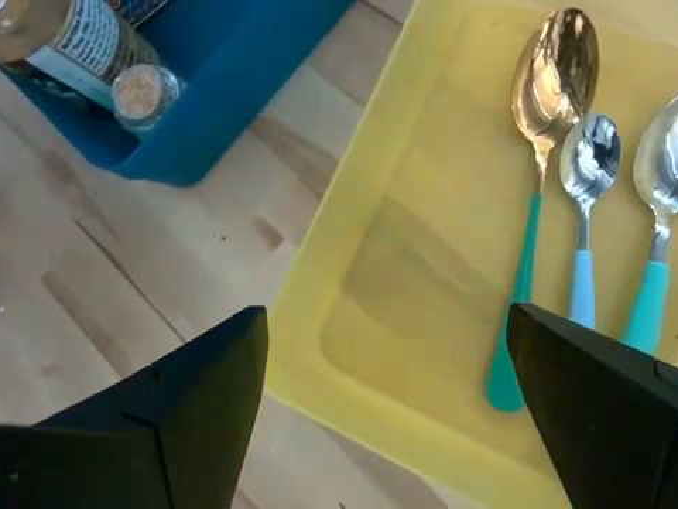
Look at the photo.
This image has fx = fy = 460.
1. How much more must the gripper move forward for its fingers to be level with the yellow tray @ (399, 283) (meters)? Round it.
0.14
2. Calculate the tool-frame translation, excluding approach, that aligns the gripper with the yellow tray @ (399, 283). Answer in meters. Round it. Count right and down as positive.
(0.01, 0.05)
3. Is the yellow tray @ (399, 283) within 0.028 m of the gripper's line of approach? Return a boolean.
False
